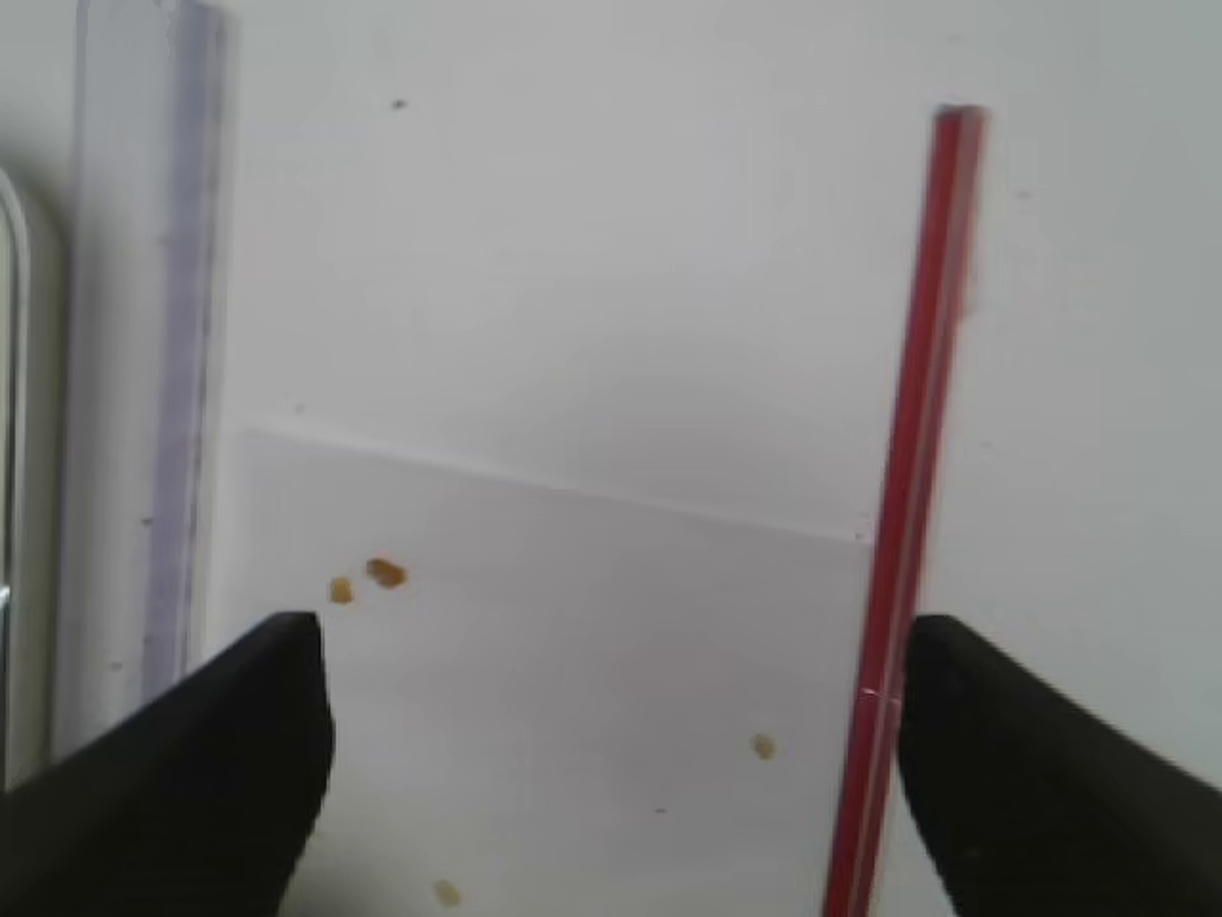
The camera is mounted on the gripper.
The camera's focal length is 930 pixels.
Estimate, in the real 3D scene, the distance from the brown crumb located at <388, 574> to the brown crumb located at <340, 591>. 12 mm
